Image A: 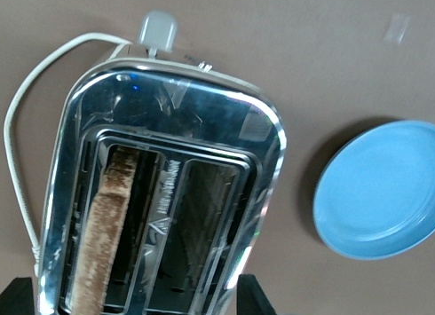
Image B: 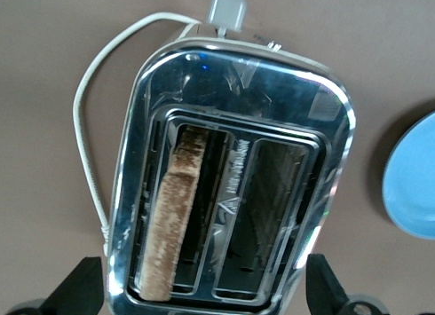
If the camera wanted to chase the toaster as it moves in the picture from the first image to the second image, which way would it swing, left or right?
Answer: Right
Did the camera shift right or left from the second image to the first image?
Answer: Right
